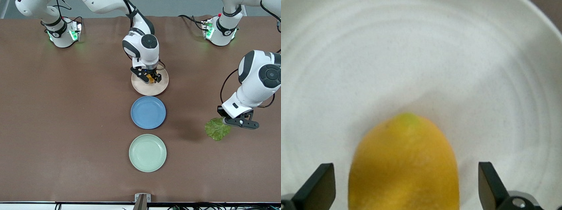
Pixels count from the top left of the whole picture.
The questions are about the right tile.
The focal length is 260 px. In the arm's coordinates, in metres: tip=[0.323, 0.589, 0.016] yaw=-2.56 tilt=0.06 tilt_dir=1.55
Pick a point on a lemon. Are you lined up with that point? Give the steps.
Lemon: at (402, 175)
Where the gripper would land: (406, 167)
Offset right in the image ~ 0.002 m
Offset up in the image ~ 0.016 m (measured parallel to the ground, though from here the point appears below the landing spot)
Image right, in the arm's axes = (cos(yaw), sin(yaw)) = (cos(-2.56), sin(-2.56)) = (-0.836, -0.549)
Image up, in the arm's axes = (-sin(yaw), cos(yaw)) = (0.549, -0.836)
Move = offset right * image right + offset up * image up = 0.002 * (-0.836, -0.549) + 0.016 * (0.549, -0.836) = (0.007, -0.014) m
Goal = tip + move = (0.323, 0.589) + (0.007, -0.014) = (0.330, 0.575) m
Distance to move = sqrt(0.007**2 + (-0.014)**2) = 0.016 m
Lined up (within 0.02 m)? 0.016 < 0.02, so yes
